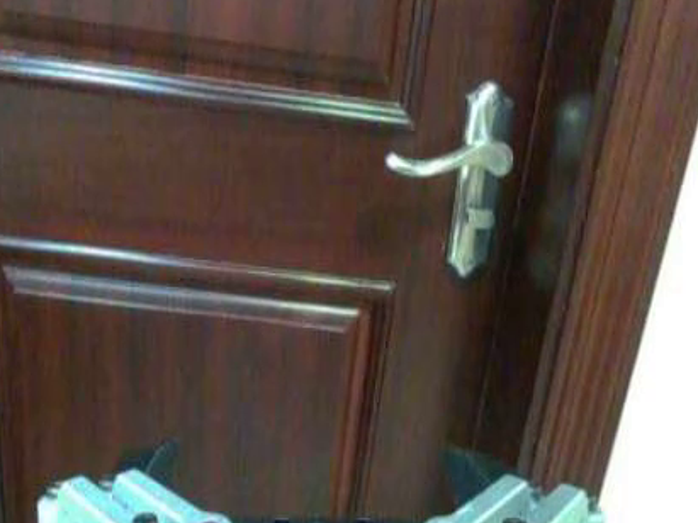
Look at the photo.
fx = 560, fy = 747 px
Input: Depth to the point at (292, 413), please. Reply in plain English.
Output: The scene depth at the point at (292, 413) is 0.586 m.
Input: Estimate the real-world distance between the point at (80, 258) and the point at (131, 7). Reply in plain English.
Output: The actual distance between the point at (80, 258) and the point at (131, 7) is close to 0.188 m.
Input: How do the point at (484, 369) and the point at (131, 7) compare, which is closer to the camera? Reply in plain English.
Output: Between the point at (484, 369) and the point at (131, 7), the one that comes first in depth is the point at (131, 7).
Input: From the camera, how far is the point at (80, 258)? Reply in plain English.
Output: From the viewpoint of this photo, the point at (80, 258) is 0.520 m away.
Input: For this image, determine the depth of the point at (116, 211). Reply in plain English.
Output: The estimated depth of the point at (116, 211) from the camera is 0.513 m.
